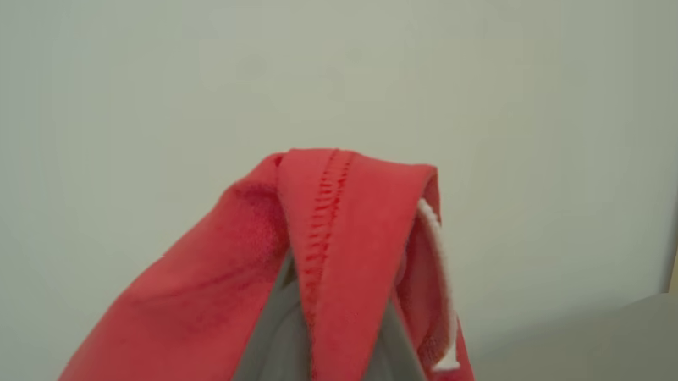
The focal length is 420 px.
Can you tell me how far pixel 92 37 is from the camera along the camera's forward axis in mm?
393

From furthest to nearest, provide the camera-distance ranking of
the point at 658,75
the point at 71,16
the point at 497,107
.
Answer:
the point at 658,75
the point at 497,107
the point at 71,16

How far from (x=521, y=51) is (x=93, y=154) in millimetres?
541

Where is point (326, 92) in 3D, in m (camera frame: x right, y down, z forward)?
(-0.015, -0.113, 0.484)

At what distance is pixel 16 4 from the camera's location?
368 mm

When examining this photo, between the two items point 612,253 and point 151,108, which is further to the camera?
point 612,253

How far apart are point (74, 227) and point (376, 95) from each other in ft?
1.18

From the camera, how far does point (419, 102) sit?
0.53m

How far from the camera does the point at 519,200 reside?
2.039 ft

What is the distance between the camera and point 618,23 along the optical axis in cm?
62.6

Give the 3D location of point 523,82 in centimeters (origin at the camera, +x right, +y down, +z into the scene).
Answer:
(25.9, -15.2, 58.2)

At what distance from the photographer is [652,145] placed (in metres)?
0.72

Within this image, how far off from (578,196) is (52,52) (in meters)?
0.73

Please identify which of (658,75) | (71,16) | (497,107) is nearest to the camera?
(71,16)

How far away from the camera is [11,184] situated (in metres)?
0.39

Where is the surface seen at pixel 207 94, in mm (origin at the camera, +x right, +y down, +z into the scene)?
(-137, -100, 437)

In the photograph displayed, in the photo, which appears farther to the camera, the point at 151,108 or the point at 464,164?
the point at 464,164

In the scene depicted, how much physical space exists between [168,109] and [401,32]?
0.924 feet

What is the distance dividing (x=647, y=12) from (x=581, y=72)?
0.17 meters

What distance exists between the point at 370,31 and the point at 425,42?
76 millimetres

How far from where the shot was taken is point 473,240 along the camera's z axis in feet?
2.00

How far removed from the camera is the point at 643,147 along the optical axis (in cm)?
71.2

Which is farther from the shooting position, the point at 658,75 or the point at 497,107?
the point at 658,75
